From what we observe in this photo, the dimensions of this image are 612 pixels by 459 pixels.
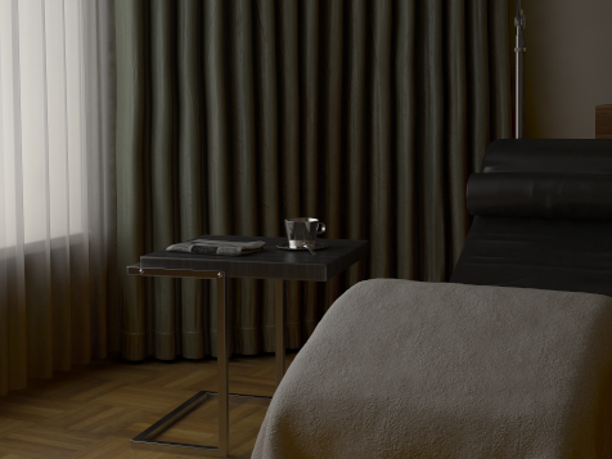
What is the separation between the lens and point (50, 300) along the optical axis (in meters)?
3.63

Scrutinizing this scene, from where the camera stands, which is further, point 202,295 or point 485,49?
point 485,49

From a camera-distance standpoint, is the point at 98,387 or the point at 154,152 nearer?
the point at 98,387

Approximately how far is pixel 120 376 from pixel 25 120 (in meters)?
0.94

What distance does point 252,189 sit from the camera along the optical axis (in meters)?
4.05

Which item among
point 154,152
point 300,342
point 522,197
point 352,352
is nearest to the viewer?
point 352,352

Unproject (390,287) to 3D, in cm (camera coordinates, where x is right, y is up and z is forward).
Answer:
(19, -13, 264)

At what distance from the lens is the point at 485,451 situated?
215 centimetres

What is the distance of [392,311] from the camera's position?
8.26 ft

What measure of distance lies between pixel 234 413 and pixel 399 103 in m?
1.46

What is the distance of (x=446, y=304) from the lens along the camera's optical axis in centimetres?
252

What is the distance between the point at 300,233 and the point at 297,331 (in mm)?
1107

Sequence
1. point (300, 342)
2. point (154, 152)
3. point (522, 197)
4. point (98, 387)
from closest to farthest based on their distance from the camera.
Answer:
point (522, 197) → point (98, 387) → point (154, 152) → point (300, 342)

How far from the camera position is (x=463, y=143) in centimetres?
435

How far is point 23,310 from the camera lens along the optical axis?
3511 millimetres

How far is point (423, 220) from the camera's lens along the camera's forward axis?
14.4ft

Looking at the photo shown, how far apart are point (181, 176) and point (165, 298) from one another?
1.43 ft

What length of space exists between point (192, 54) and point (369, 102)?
75 cm

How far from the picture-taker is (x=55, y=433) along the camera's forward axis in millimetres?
3202

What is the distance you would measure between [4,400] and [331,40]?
1.74 m

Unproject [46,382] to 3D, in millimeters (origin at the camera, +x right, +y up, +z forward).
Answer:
(-864, -511, 3766)

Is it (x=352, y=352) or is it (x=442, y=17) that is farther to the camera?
(x=442, y=17)

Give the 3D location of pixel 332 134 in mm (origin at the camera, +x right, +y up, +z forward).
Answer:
(96, 353, 4222)
